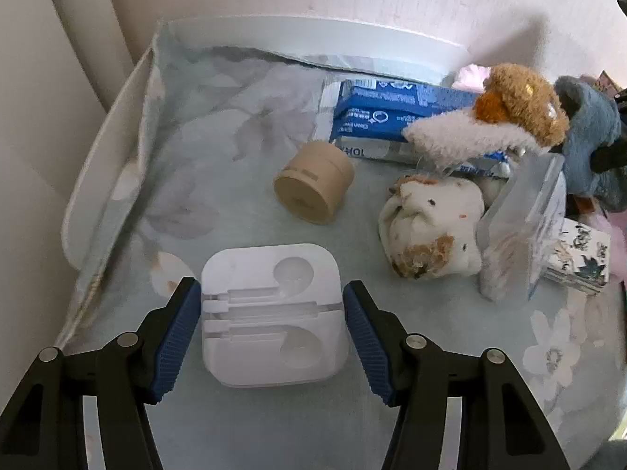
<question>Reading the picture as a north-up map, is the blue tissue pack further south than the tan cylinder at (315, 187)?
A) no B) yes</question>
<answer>A</answer>
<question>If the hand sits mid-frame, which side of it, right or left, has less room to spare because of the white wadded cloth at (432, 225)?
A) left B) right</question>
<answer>B</answer>
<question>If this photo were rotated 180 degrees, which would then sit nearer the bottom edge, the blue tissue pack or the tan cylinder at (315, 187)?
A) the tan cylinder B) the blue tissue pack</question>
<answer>B</answer>
